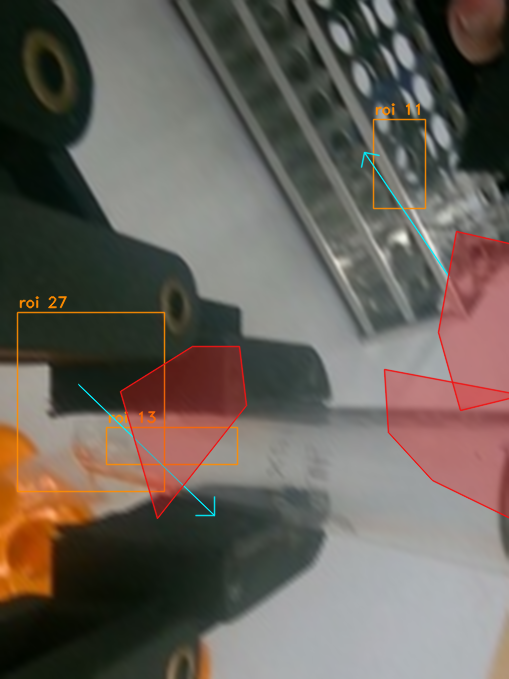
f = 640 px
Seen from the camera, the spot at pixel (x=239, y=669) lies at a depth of 11.3 in.
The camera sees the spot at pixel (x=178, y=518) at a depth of 3.3 in.
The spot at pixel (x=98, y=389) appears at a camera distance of 3.2 in.
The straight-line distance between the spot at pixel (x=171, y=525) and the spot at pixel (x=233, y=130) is 12.2 in.
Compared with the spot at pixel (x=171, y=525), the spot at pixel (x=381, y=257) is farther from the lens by 10.9 in.
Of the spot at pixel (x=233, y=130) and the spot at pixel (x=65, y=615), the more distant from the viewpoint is the spot at pixel (x=233, y=130).
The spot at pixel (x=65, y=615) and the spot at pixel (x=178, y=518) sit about 0.7 in from each other.
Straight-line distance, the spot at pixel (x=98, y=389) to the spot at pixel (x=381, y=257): 11.7 in.
